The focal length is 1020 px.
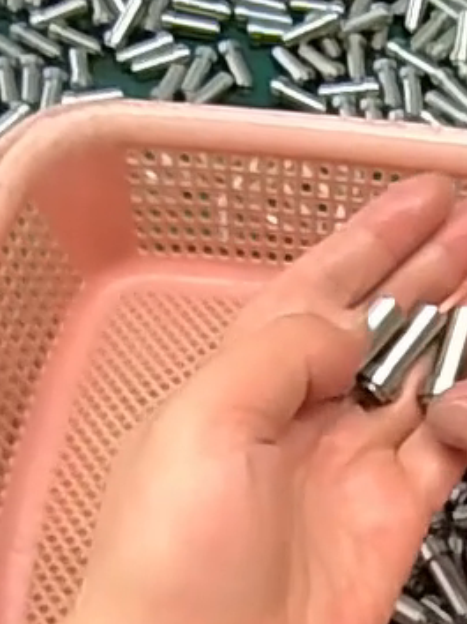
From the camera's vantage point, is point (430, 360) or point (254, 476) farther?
point (430, 360)

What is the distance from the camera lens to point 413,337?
0.248 meters

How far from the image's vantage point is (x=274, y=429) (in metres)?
0.219

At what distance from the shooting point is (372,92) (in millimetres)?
446

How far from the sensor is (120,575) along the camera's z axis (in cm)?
20.1

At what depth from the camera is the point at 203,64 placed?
46.1 centimetres

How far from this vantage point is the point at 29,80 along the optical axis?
460 millimetres

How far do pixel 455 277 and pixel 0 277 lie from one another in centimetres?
15.4

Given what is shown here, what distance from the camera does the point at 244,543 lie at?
7.98 inches

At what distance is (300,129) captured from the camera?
1.116 feet

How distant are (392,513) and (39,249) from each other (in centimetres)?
17.0

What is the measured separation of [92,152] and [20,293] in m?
0.053

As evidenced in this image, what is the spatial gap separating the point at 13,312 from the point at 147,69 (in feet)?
0.538

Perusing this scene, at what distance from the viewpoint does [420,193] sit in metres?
0.248

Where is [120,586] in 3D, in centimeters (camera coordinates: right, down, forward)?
(-2.2, 5.4, 20.1)

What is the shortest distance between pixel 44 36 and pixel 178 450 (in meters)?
0.318

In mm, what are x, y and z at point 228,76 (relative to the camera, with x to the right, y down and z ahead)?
(-2, -104, 459)

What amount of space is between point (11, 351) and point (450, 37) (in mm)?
246

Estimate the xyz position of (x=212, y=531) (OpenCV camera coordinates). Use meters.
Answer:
(-0.004, 0.043, 0.201)
